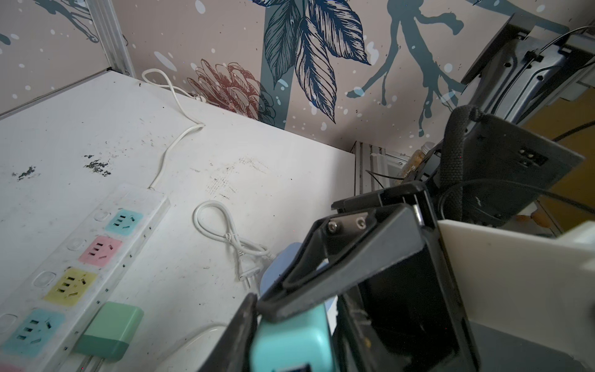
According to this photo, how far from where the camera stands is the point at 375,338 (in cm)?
6.8

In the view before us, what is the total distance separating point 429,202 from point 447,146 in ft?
0.21

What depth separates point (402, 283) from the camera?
0.385 ft

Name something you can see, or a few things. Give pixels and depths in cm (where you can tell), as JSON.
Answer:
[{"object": "looped white cable", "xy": [225, 238]}, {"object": "teal plug", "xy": [289, 344], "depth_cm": 6.4}, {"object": "long white power strip", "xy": [80, 267], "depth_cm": 25.3}]

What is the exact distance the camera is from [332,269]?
0.275 ft

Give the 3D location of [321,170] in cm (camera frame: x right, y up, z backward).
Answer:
(6.0, 2.6, -50.6)

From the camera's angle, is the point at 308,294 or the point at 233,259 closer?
the point at 308,294

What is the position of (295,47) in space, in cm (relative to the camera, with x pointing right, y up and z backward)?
(-0.1, 28.7, -48.1)

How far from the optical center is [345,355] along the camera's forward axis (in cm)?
7.0

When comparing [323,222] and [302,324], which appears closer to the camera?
[302,324]

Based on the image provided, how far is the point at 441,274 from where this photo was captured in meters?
0.10

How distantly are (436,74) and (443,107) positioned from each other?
0.08 meters

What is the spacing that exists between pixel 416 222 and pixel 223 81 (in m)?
0.62

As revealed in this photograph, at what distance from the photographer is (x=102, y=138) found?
0.42 metres

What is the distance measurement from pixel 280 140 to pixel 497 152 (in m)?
0.45

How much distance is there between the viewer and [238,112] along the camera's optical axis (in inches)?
25.49

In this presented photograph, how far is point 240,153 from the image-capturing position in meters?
0.48

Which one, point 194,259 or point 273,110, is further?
point 273,110
